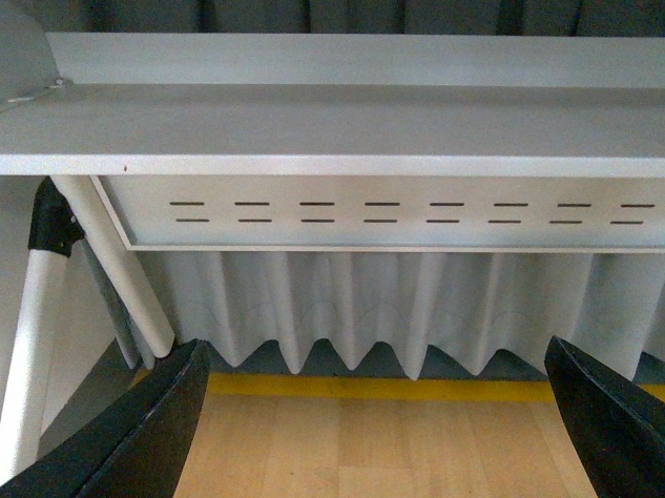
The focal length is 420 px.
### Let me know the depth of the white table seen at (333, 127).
About 432 mm

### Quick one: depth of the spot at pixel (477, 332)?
About 741 mm

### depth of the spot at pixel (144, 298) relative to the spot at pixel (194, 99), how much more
About 132 mm

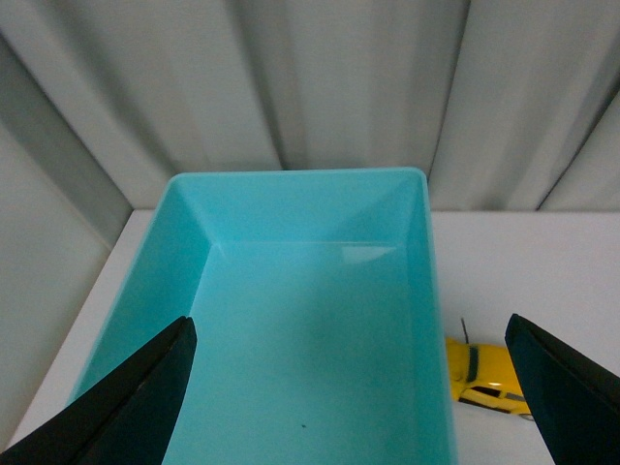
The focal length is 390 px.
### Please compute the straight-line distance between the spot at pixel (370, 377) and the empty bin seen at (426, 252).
About 120 mm

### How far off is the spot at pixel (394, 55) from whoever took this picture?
About 290 mm

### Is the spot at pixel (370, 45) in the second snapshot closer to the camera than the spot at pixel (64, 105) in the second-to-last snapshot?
Yes

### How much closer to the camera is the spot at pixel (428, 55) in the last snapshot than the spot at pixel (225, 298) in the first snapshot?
397 mm

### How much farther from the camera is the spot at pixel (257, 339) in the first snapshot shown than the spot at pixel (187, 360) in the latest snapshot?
689 mm

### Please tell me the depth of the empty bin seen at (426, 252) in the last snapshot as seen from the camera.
About 297 mm

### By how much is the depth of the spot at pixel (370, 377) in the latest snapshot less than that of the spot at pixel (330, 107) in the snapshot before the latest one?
133 mm

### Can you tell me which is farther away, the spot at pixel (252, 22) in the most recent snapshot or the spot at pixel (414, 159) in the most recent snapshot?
The spot at pixel (414, 159) in the most recent snapshot

